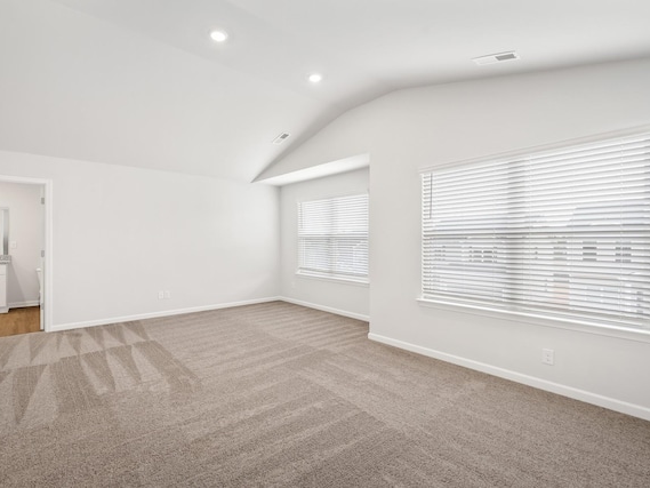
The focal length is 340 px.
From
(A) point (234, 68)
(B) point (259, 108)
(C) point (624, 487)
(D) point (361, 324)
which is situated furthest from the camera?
(D) point (361, 324)

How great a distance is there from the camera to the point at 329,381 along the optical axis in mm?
3032

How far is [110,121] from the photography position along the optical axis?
399 centimetres

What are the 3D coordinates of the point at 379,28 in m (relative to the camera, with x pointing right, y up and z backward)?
(0.39, 1.54, -2.43)

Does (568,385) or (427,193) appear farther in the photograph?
(427,193)

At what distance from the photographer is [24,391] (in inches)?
107

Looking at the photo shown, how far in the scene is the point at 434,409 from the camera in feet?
8.45

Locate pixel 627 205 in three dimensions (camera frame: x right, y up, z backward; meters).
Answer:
(2.21, 0.28, -2.57)

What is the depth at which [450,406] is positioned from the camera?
104 inches

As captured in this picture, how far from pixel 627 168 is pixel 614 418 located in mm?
1817

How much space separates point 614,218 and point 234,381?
332 centimetres

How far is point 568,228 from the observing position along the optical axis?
111 inches

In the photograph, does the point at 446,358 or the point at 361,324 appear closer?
the point at 446,358

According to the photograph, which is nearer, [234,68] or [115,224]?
[234,68]

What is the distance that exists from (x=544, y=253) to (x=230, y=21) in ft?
10.6

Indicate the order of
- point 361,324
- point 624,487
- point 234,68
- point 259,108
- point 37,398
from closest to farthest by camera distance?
point 624,487 → point 37,398 → point 234,68 → point 259,108 → point 361,324

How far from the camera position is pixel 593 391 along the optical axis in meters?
2.73

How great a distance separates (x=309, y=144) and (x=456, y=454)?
14.2 ft

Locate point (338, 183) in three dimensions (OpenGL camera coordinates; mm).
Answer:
(223, 1028, -5732)

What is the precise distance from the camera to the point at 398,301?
4002 millimetres

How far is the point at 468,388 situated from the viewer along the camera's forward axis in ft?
9.72

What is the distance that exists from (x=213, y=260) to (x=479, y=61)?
4.92 meters

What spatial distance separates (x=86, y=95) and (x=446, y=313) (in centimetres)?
448
